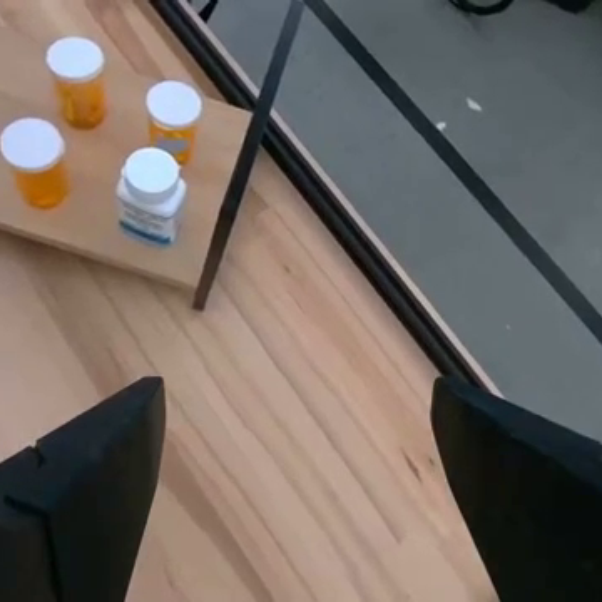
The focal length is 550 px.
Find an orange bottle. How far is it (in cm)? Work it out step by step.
Position in the image: (32, 141)
Edge pixels: (20, 120), (58, 203)
Apparent size = √((58 - 20)² + (203 - 120)²) = 91 px
Physical size ≈ 7.2 cm
Depth = focal length · physical size / apparent size = 550 · 7.2 / 91 = 43.5 cm
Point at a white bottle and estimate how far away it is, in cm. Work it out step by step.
Position in the image: (151, 189)
Edge pixels: (117, 188), (182, 201)
Apparent size = √((182 - 117)² + (201 - 188)²) = 66 px
Physical size ≈ 5.0 cm
Depth = focal length · physical size / apparent size = 550 · 5.0 / 66 = 41.7 cm
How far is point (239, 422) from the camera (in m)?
0.47
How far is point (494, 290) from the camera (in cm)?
161.2
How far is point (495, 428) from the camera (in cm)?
8.3
